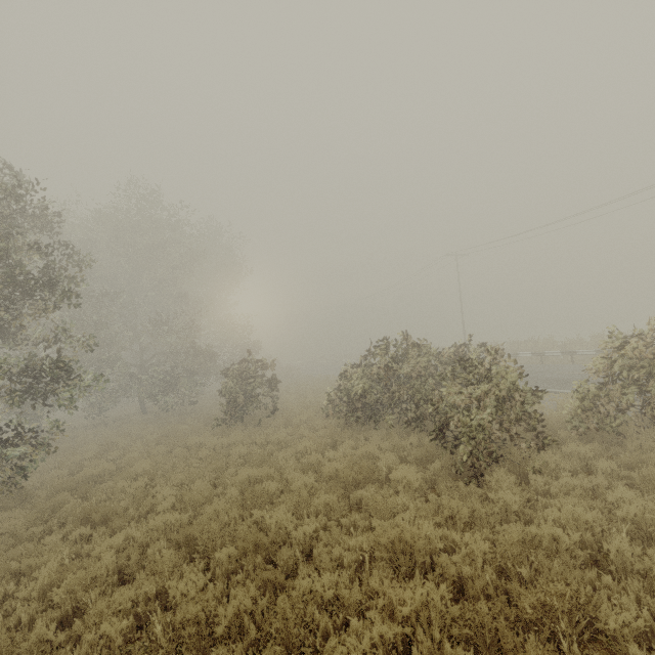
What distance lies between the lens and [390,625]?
157 inches

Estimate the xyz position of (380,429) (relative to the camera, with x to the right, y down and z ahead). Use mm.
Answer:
(1930, 3729, 11992)

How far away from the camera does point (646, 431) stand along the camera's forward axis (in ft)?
26.3

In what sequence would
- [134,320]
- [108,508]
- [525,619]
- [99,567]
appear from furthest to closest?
1. [134,320]
2. [108,508]
3. [99,567]
4. [525,619]

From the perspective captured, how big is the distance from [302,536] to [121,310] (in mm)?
24987

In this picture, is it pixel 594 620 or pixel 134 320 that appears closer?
pixel 594 620

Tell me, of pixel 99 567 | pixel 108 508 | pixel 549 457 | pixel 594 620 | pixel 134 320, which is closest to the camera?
pixel 594 620

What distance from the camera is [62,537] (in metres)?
7.50

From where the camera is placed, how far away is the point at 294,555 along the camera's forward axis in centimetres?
573

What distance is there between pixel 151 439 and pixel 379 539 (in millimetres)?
14777

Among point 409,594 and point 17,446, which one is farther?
point 17,446

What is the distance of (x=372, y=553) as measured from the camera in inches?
210

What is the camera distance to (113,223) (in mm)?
22719

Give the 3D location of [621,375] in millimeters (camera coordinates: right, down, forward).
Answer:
(7138, 1155, 7945)

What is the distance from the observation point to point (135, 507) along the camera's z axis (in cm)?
825

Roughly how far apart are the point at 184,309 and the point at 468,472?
28134 millimetres

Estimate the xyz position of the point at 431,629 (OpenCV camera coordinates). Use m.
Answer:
(1.20, 3.49, 3.78)

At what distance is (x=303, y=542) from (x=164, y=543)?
9.51ft

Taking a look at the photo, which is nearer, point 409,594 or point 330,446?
point 409,594

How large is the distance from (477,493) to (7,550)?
33.8 ft

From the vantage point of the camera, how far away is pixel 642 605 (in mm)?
3646

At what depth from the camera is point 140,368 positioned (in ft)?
78.1
